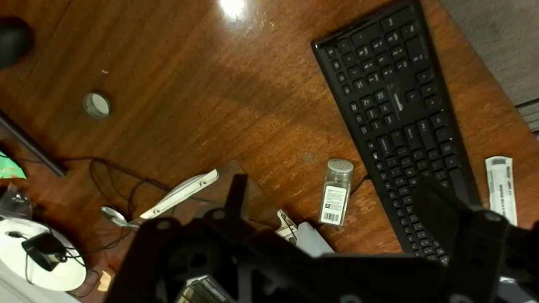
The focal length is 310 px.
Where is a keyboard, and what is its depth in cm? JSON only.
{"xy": [377, 59], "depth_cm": 39.9}
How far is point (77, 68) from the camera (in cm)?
49.1
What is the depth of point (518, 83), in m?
1.10
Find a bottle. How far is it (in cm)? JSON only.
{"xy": [337, 183], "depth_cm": 47.3}
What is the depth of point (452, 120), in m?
0.43
